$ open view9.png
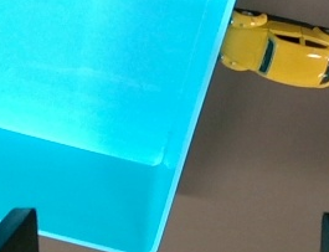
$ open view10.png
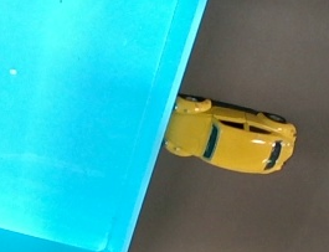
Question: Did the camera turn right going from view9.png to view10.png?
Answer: yes

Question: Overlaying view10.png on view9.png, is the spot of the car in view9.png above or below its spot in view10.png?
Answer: above

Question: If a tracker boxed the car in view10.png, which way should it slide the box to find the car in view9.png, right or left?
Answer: right

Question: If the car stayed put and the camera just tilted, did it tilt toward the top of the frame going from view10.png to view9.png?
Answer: no

